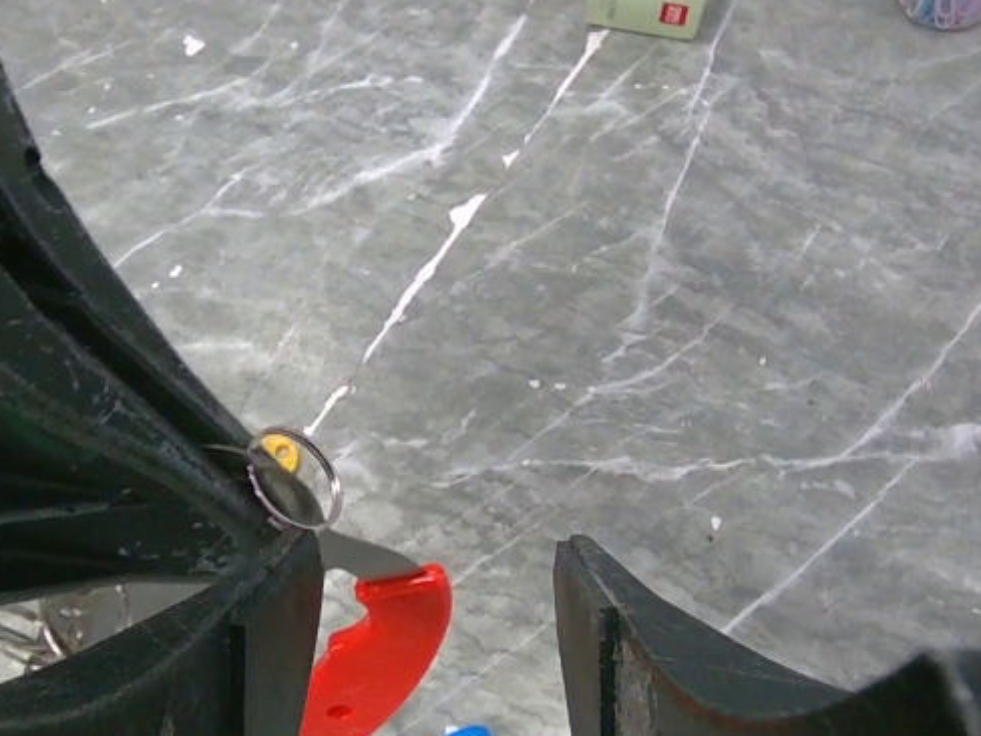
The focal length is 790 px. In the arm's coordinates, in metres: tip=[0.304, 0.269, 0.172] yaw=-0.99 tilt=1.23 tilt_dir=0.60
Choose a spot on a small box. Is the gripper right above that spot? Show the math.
Small box: at (678, 17)
Going straight down, the gripper lands at: (486, 643)
Offset right in the picture ≈ 0.095 m
Offset up in the picture ≈ 0.294 m
Picture right, in the arm's axes = (cos(yaw), sin(yaw)) = (cos(-0.99), sin(-0.99)) = (0.549, -0.836)
Picture up, in the arm's axes = (-sin(yaw), cos(yaw)) = (0.836, 0.549)
Move = offset right × picture right + offset up × picture up = 0.095 × (0.549, -0.836) + 0.294 × (0.836, 0.549) = (0.298, 0.082) m
Target = tip + move = (0.304, 0.269) + (0.298, 0.082) = (0.602, 0.351) m
Length of the move = √(0.298² + 0.082²) = 0.309 m
Lined up (within 0.02 m)? 0.309 ≥ 0.02, so no
